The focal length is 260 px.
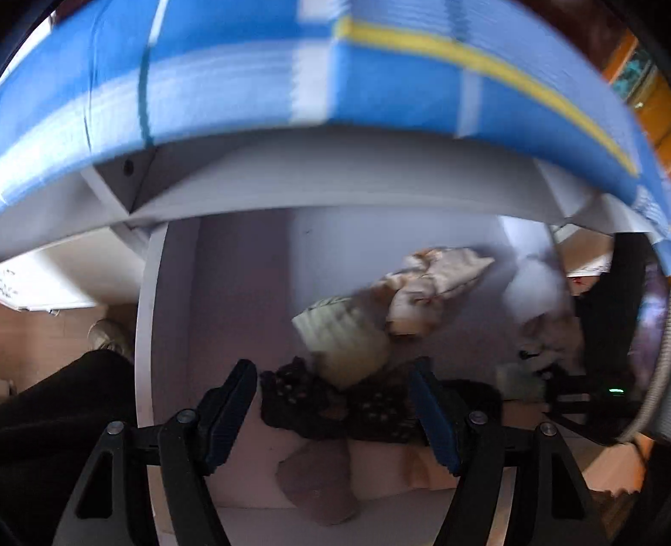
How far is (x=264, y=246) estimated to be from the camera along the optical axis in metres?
0.293

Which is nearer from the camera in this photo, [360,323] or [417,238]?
[360,323]

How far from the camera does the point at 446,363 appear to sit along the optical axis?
0.258m

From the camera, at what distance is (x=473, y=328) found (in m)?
0.279

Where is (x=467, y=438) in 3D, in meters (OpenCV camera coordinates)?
(0.042, 0.051, 0.062)

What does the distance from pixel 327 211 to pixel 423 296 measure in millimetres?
157

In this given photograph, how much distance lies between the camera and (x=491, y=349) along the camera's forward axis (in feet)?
0.881

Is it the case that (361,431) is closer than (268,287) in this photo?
Yes

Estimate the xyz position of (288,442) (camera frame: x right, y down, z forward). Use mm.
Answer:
(-44, 156, 204)

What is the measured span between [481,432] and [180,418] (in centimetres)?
9.6

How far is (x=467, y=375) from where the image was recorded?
253 millimetres

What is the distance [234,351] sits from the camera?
24.0cm

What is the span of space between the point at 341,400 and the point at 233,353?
0.380 feet

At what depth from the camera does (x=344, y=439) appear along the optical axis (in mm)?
208

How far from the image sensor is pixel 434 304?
0.833 ft

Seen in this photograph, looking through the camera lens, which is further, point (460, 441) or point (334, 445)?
point (334, 445)

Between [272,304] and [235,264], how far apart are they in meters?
0.065

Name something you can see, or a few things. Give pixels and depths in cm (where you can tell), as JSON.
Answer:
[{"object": "dark-clothed leg", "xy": [55, 414]}, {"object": "pale ribbed cloth", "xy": [345, 341]}, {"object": "blue striped fabric", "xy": [256, 67]}, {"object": "dark patterned cloth", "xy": [303, 400], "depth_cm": 19.7}, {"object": "crumpled beige garment", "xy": [431, 289], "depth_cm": 25.8}]
